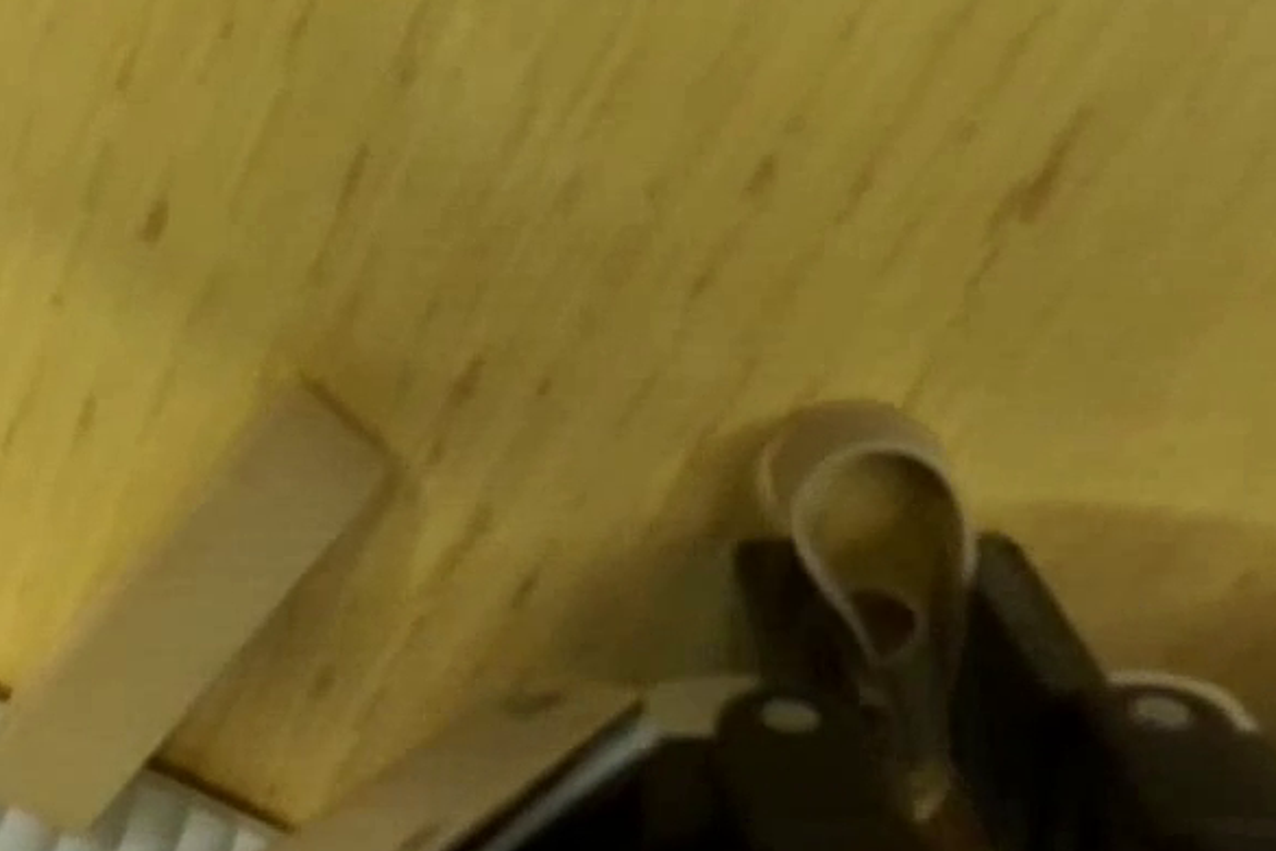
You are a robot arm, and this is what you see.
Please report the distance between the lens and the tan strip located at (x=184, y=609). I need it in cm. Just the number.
16.5
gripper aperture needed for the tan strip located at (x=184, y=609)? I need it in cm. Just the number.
1.4
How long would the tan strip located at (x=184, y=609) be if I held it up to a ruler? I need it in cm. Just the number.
5.5
